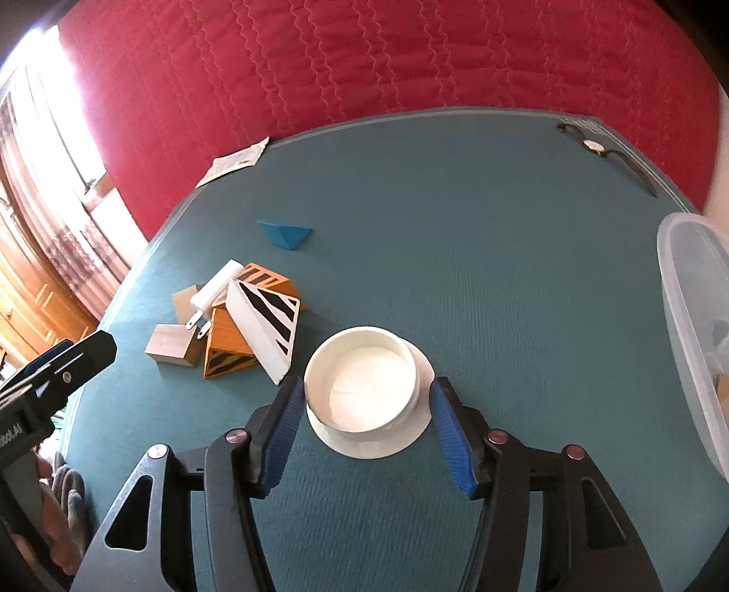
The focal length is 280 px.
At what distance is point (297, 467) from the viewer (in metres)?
0.110

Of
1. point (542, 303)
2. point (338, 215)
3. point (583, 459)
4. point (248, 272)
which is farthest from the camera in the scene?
point (338, 215)

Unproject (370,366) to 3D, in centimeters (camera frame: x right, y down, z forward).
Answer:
(0.1, 2.6, 11.9)

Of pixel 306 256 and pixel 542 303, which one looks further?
pixel 306 256

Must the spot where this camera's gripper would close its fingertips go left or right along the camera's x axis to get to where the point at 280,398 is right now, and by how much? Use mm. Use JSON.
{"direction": "left", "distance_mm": 34}

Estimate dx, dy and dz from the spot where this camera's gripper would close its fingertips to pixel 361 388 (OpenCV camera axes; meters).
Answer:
(-0.003, -0.002, -0.015)

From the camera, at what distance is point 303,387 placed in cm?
11.2

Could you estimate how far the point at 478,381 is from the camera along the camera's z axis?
0.375ft

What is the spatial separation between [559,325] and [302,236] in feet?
0.617

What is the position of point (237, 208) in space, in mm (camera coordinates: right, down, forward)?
(-155, -117, 293)

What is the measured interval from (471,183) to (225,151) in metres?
0.499

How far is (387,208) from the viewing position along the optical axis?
0.210 m

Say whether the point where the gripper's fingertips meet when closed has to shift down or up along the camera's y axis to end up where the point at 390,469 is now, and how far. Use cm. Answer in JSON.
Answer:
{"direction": "down", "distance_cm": 3.1}

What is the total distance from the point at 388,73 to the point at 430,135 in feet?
0.553

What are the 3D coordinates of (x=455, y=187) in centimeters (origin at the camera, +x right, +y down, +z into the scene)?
(7.3, -9.9, 20.9)

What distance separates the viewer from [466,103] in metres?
0.343

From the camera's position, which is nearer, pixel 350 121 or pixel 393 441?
pixel 393 441

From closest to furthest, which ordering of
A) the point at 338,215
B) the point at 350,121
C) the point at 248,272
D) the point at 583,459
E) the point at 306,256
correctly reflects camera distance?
the point at 583,459 < the point at 248,272 < the point at 306,256 < the point at 338,215 < the point at 350,121

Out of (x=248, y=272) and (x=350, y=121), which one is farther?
(x=350, y=121)

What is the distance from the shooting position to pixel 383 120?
0.360 meters

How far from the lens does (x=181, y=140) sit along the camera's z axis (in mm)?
426

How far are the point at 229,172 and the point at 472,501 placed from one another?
20.54 inches

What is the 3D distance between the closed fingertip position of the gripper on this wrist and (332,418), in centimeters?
2.8

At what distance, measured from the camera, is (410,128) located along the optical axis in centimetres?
31.7

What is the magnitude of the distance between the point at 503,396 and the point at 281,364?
0.337 feet

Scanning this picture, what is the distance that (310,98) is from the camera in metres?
0.371

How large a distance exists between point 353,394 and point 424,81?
18.11 inches
